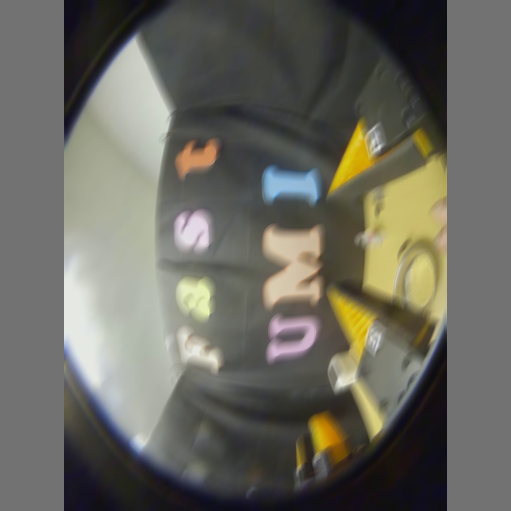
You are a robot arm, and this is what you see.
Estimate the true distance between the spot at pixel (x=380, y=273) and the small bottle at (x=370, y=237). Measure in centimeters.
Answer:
21.7 cm.
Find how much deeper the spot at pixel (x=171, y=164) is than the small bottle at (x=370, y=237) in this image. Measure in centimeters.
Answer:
29.0 cm.
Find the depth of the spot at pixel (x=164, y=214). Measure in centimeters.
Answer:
89.0 cm.
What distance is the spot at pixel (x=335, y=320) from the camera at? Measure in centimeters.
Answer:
78.7 cm.
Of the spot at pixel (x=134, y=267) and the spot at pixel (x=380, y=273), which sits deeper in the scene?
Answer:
The spot at pixel (x=134, y=267).
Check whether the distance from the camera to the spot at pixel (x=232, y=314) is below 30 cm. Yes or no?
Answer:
No.
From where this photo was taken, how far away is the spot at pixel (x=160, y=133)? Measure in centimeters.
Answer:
99.6 cm.
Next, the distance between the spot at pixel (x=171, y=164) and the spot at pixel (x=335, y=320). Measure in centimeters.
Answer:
144.2 cm.
